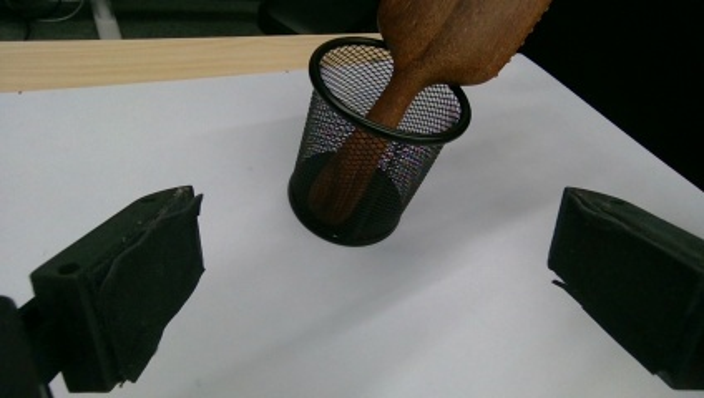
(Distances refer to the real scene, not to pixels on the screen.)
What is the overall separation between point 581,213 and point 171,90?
297 mm

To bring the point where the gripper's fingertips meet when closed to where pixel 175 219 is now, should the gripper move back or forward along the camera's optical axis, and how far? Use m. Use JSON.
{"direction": "back", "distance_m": 0.037}

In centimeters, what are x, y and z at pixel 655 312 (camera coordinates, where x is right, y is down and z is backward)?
(5.6, 2.1, -6.6)

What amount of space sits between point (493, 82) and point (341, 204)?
0.340 meters

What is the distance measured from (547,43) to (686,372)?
68.8 cm

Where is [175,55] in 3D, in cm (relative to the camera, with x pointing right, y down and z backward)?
(-17.1, -13.9, -34.6)

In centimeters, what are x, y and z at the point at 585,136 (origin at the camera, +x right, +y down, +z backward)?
(28.0, -7.5, -42.9)

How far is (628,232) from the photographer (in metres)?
0.070

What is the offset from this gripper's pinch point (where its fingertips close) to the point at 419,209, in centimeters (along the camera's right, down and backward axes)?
(4.1, 0.6, -16.4)

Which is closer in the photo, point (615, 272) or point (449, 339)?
point (615, 272)

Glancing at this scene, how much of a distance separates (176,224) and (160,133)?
0.692 ft

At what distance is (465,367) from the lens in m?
0.206

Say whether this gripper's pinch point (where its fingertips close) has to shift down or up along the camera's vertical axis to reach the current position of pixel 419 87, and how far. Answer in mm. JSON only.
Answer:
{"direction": "up", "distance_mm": 66}

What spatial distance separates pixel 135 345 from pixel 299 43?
418mm

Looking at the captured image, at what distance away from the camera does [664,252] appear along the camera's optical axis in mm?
63

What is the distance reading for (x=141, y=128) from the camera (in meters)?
0.252

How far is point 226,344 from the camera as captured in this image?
0.179 metres

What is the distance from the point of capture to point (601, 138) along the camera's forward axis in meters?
0.440

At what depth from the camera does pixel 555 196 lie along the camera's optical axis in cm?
33.6

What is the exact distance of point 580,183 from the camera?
36.2 centimetres

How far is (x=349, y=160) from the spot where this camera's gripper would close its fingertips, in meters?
0.078

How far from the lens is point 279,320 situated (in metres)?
0.193

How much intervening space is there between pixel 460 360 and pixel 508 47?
7.01 inches

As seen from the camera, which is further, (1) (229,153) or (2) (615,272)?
(1) (229,153)

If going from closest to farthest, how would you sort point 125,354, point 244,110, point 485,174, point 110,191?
point 125,354
point 110,191
point 244,110
point 485,174

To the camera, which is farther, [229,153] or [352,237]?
[229,153]

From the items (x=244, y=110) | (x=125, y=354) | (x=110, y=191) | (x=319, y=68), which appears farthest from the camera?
(x=244, y=110)
